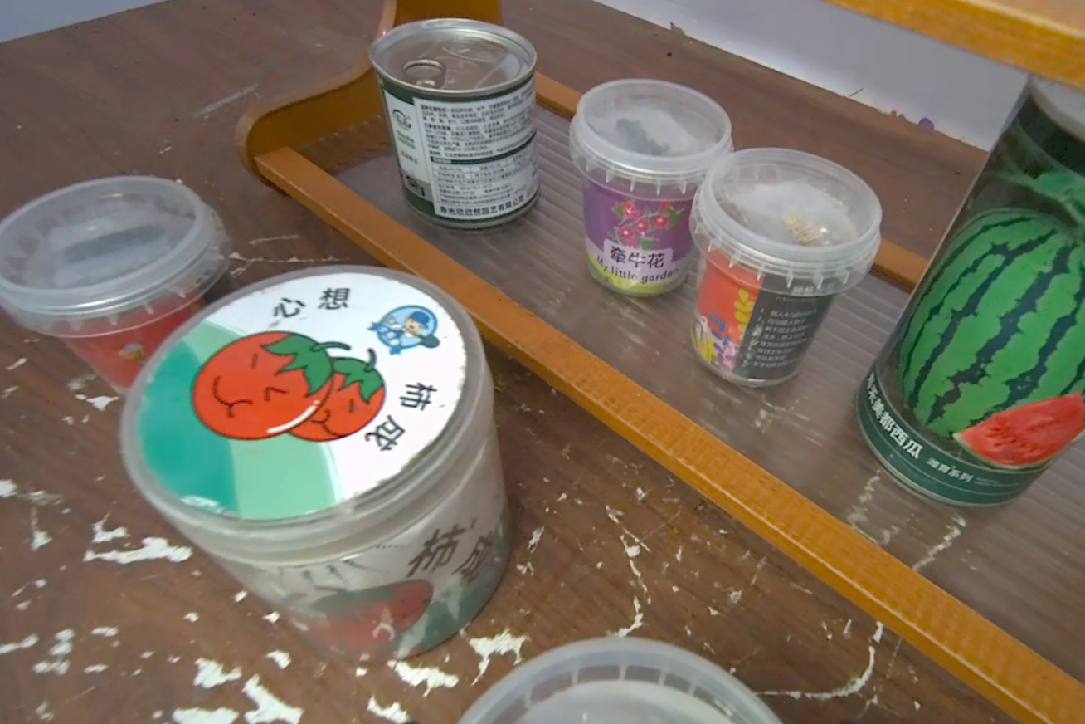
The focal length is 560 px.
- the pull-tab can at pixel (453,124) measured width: 6.6 cm.
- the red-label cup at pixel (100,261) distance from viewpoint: 19.3 cm.
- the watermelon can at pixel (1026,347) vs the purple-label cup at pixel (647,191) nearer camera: The watermelon can.
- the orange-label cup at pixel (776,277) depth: 19.5 cm.
